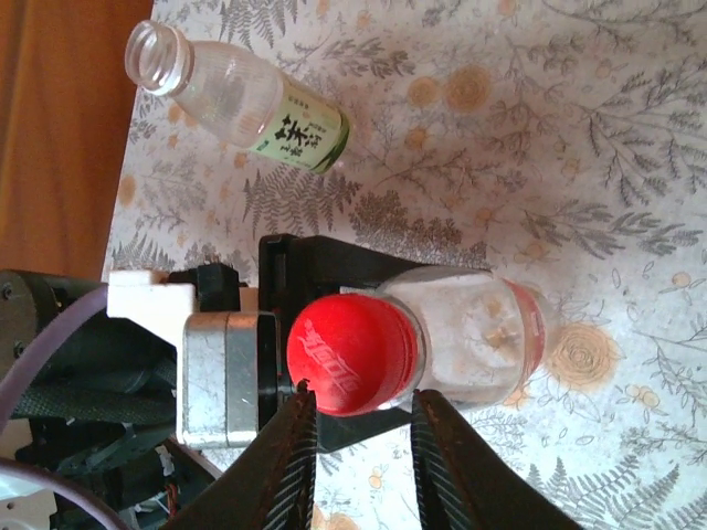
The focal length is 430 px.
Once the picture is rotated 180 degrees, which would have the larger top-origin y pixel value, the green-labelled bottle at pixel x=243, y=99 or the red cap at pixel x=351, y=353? the green-labelled bottle
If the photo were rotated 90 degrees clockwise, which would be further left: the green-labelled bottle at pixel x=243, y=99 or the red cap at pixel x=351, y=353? the red cap
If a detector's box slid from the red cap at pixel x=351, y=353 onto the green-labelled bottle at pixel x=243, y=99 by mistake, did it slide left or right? left
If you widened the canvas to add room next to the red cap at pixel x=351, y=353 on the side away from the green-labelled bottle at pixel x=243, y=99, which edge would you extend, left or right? right
